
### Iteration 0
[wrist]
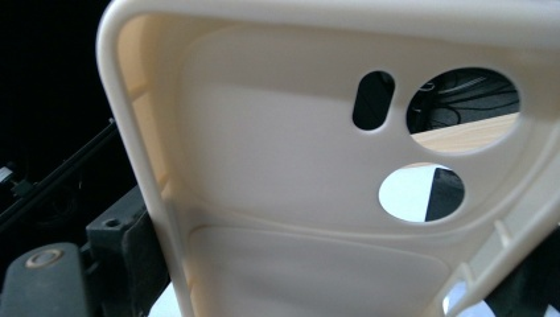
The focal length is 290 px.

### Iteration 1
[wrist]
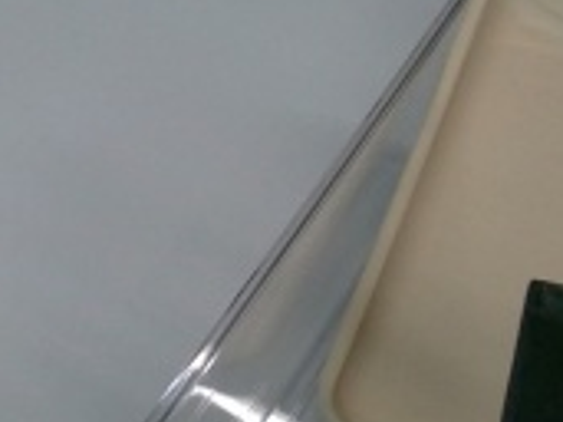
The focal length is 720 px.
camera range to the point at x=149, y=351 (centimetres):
21.4
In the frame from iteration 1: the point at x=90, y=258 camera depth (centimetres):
23.4
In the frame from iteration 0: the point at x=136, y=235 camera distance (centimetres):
6.9
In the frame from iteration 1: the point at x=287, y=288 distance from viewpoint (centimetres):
22.9
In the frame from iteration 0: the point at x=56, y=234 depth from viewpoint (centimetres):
100.4
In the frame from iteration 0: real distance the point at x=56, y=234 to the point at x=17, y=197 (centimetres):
17.1
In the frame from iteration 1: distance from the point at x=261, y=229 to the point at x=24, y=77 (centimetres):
12.6
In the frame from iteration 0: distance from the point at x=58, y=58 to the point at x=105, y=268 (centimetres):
128.1
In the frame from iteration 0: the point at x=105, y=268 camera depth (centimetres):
6.8
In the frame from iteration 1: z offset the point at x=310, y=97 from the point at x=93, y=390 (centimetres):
7.5
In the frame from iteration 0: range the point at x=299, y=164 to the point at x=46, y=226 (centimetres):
124.3
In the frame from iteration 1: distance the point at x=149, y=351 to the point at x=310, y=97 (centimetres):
11.9
